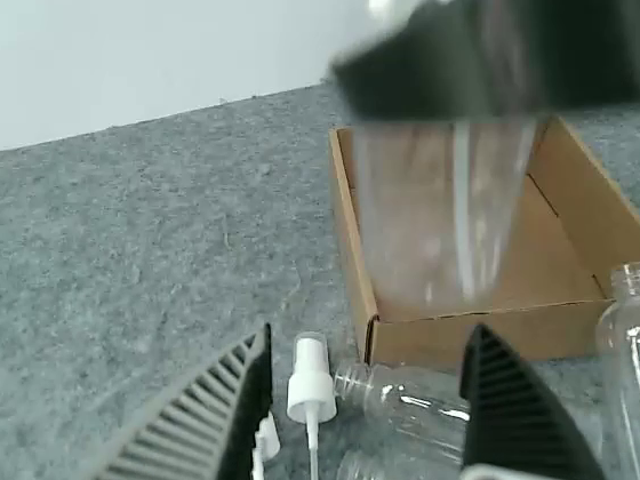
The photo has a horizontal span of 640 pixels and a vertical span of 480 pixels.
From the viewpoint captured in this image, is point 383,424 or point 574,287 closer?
point 383,424

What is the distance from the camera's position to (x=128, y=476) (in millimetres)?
79

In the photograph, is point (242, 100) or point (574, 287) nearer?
point (574, 287)

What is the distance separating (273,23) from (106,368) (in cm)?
37.6

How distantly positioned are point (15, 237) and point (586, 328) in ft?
1.327

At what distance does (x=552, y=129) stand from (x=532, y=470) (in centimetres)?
36.6

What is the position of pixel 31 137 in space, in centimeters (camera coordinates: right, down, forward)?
(-29.2, -10.3, 53.1)

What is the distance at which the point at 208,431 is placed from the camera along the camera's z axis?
8.9 cm

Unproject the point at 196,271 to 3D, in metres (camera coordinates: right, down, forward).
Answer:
(-0.087, 0.022, 0.364)

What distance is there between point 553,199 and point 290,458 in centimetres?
27.6

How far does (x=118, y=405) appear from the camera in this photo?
287 millimetres

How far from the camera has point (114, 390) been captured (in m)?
0.294

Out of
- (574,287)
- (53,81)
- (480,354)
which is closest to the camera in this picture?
(480,354)

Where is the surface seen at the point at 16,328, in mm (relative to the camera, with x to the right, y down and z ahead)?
(-196, 57, 334)

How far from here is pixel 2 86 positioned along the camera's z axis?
0.496 metres

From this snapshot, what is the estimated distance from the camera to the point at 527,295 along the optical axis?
0.346m

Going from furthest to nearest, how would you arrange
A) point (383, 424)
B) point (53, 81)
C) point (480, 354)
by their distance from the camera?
point (53, 81) → point (383, 424) → point (480, 354)

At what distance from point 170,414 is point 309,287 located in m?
0.255

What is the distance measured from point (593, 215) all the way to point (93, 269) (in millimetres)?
348

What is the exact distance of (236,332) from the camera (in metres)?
0.324

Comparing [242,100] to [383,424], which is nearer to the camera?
[383,424]

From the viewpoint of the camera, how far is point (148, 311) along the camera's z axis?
13.30 inches

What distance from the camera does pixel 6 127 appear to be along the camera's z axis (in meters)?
0.520
